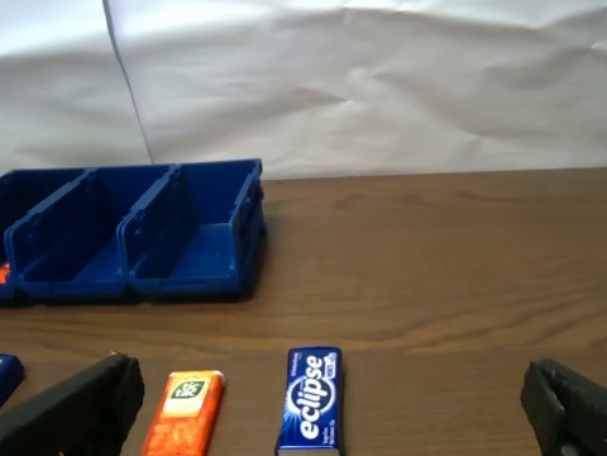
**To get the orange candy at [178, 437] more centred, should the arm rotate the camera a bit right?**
no

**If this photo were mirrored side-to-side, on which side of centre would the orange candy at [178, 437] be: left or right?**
right

